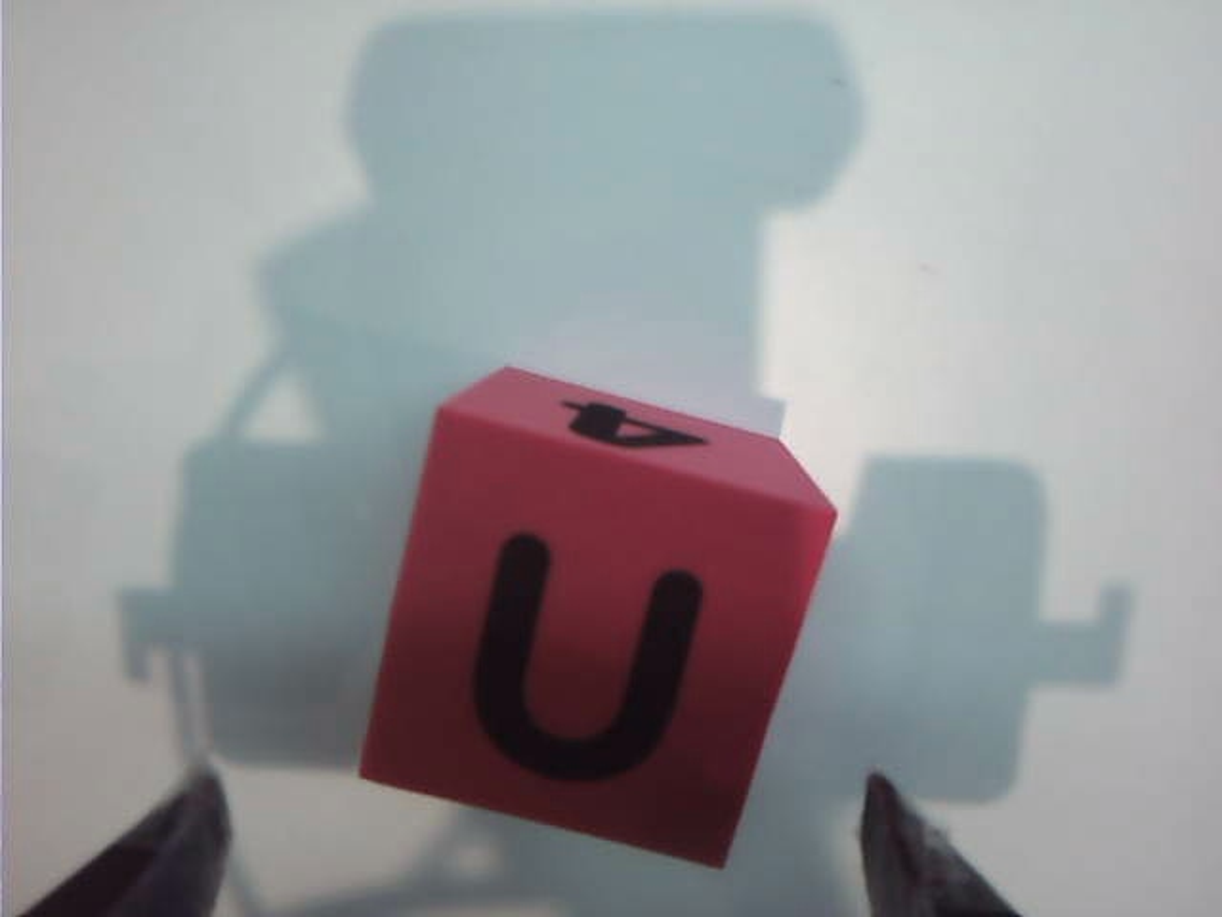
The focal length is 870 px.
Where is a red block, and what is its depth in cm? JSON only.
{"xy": [613, 562], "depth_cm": 11.0}
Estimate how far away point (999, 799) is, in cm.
16.7
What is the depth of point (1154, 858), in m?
0.167
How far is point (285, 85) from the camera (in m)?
0.154
